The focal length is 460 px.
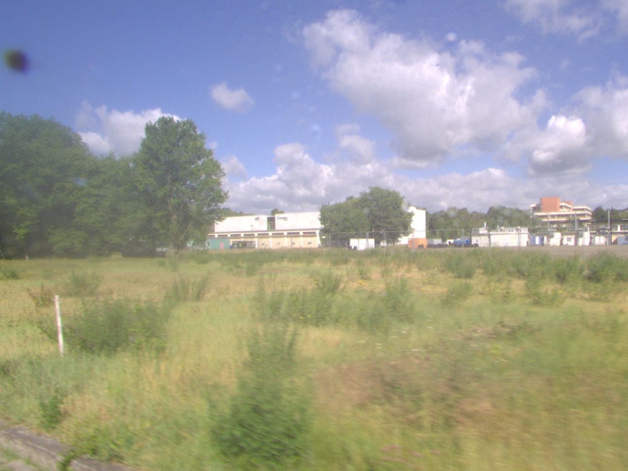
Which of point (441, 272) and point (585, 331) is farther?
point (441, 272)

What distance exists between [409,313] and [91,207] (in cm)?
4666

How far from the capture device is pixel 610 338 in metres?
5.84

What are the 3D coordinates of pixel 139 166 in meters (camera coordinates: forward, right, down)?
(42.56, -14.99, -5.68)

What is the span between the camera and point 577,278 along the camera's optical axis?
12097 mm

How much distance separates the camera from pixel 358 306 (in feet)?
28.1

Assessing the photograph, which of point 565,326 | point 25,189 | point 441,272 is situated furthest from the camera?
point 25,189

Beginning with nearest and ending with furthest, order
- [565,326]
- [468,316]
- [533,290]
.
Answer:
[565,326], [468,316], [533,290]

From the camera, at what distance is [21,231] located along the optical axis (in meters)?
44.2

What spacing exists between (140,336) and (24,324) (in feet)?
12.2

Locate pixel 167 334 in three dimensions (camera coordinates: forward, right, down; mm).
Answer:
(6346, -1894, 1256)

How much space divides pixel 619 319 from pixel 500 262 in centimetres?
824

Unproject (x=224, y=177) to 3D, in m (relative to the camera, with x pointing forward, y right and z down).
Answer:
(41.34, -7.54, -4.73)

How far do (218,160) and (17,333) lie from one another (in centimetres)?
3444

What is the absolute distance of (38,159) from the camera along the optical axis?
45991 millimetres

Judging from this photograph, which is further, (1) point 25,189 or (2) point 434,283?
(1) point 25,189

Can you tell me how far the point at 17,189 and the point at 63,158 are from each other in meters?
5.25

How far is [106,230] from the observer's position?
4639 centimetres

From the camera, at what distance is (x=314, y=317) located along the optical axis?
7702mm

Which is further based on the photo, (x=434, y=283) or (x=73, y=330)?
(x=434, y=283)

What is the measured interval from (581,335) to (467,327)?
182 cm

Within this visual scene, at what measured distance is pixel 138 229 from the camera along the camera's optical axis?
133 feet

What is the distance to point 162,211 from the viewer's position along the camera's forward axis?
3855 cm
